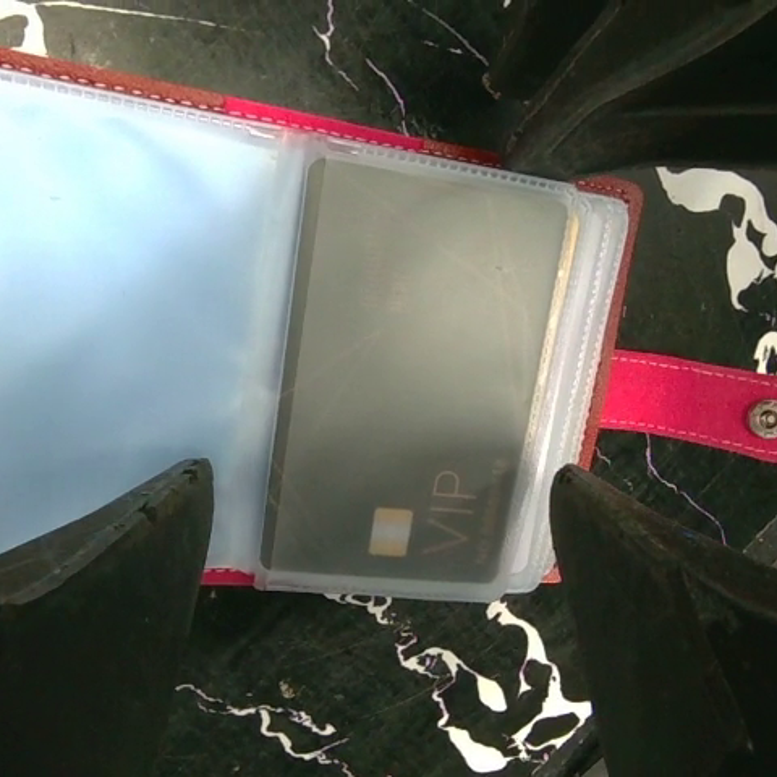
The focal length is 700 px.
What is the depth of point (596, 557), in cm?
11.6
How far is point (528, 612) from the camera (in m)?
0.196
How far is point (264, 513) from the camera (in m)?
0.147
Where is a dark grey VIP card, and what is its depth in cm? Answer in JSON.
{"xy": [433, 251], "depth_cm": 14.1}
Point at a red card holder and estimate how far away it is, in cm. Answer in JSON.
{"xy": [661, 395], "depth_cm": 18.3}
